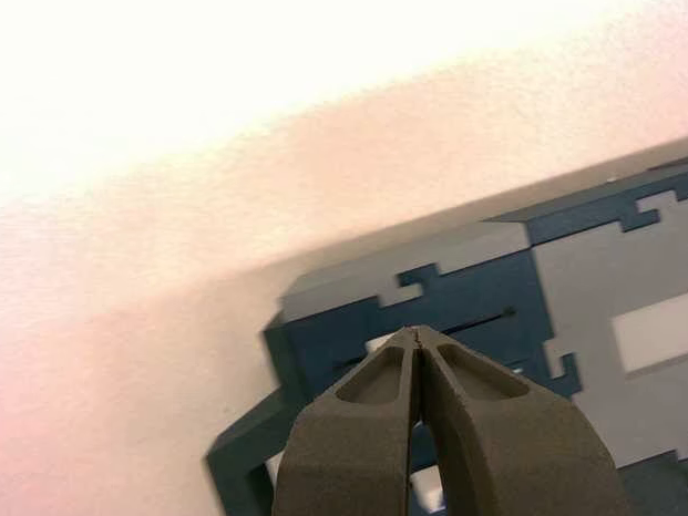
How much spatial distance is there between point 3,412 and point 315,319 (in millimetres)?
211

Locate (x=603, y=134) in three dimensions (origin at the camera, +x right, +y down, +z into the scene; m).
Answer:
(0.147, -0.070, 0.261)

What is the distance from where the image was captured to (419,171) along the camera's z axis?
0.869 ft

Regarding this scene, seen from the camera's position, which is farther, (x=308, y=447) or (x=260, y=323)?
(x=260, y=323)

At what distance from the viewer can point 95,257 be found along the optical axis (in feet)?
0.89

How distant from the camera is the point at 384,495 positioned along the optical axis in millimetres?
68

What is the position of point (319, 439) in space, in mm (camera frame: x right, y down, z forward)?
(-4, 28, 75)

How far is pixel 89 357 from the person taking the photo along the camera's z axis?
0.907 feet

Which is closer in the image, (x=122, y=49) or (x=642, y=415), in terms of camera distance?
(x=642, y=415)

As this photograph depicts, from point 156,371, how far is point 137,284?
5.0cm

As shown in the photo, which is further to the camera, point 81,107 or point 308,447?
point 81,107

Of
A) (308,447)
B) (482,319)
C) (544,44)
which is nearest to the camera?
(308,447)

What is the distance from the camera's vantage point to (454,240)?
0.19m

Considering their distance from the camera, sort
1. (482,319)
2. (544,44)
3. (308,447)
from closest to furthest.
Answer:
(308,447)
(482,319)
(544,44)

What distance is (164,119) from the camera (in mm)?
266

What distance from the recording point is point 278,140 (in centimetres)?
26.6

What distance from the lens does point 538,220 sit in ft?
0.59

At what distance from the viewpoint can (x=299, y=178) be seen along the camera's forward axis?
26.7 cm

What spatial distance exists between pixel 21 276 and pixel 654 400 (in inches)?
12.51

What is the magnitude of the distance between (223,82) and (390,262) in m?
0.15

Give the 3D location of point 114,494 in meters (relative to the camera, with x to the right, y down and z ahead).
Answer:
(-0.130, 0.135, 0.282)

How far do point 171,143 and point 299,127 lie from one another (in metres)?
0.07

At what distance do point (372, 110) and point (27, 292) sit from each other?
0.700 ft
